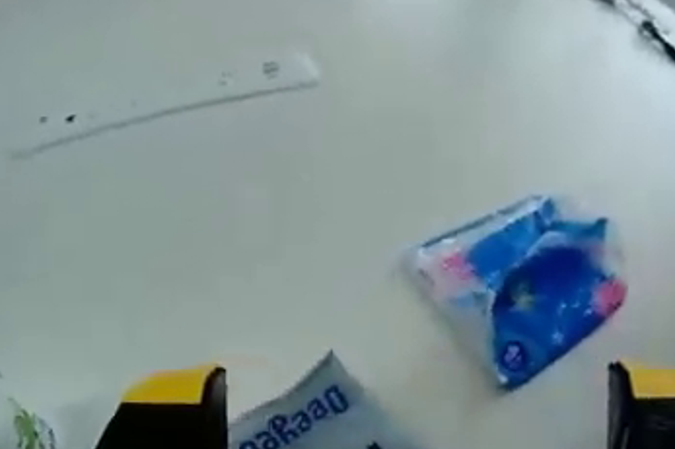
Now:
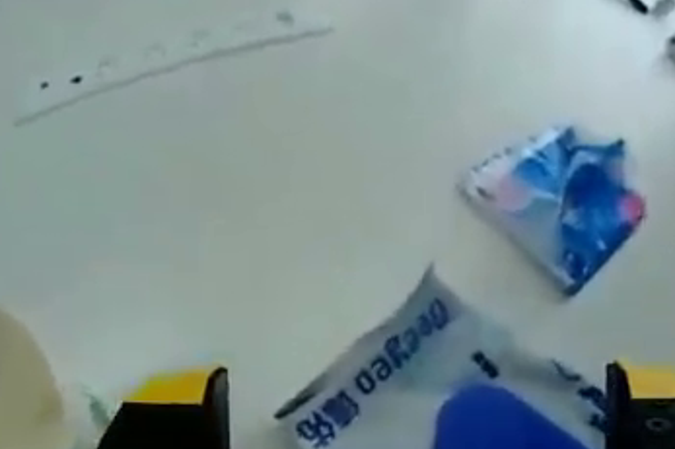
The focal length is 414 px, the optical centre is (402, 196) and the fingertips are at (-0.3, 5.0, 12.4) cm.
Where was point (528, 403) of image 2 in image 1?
out of view
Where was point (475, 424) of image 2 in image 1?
out of view
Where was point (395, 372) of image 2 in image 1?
[283, 447]
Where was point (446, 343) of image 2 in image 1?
[341, 428]
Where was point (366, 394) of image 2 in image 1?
out of view
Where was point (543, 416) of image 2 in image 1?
out of view
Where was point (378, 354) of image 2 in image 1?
[264, 428]
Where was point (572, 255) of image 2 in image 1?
[518, 348]
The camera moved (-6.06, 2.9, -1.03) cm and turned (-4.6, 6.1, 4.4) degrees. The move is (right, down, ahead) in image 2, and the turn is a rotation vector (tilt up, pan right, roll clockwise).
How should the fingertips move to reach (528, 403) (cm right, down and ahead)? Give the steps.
Match in image 1: out of view, so can't triangulate
Depth by eye ≈ 18.5 cm
Right of the camera ≈ 6.4 cm
Down from the camera ≈ 10.5 cm
From the fingertips = (right, down, depth) − fingertips = (6.4, 10.5, 18.5) − (-0.3, 5.0, 12.4) = (6.7, 5.5, 6.1) cm
Between the fingers? no
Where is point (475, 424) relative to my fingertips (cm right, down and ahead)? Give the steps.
Match in image 1: out of view, so can't triangulate
Depth by eye ≈ 16.9 cm
Right of the camera ≈ 3.4 cm
Down from the camera ≈ 10.6 cm
From the fingertips = (right, down, depth) − fingertips = (3.4, 10.6, 16.9) − (-0.3, 5.0, 12.4) = (3.7, 5.6, 4.5) cm
Between the fingers? no
